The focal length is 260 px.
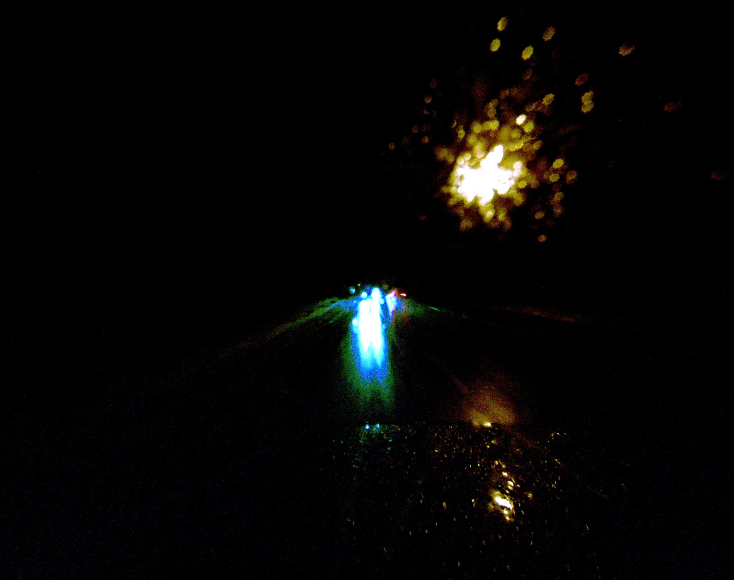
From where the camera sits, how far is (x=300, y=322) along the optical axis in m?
12.5

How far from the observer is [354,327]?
11.4 meters

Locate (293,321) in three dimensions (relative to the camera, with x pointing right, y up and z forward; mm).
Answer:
(-3727, -1399, 12815)

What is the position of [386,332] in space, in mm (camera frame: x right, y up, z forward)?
(689, -1526, 9934)

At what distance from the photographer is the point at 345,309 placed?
2040 cm

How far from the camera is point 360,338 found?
9124 millimetres

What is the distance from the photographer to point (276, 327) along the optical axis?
35.2ft

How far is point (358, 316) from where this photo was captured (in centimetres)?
1639

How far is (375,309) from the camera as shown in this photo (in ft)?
67.6

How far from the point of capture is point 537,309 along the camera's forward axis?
46.9 ft

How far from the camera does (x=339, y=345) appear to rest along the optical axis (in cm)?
808

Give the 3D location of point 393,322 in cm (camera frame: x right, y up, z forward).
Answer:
(125, -147, 1295)

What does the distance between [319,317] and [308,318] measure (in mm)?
1240

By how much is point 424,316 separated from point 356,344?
24.2 feet
